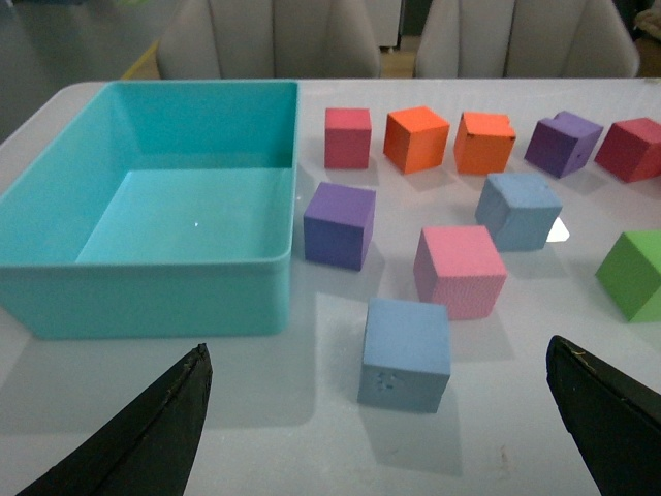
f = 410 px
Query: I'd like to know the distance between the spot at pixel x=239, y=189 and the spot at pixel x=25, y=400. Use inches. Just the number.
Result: 12.0
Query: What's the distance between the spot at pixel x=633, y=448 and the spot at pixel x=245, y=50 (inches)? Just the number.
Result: 40.7
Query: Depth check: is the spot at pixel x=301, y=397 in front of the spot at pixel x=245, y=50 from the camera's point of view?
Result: yes
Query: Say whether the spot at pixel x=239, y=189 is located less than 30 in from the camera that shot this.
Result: yes
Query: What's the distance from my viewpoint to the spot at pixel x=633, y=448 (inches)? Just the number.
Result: 3.0
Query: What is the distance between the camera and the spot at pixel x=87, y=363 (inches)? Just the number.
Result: 13.5
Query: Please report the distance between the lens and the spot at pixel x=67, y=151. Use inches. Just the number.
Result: 16.3
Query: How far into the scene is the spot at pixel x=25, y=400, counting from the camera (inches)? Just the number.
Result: 12.6
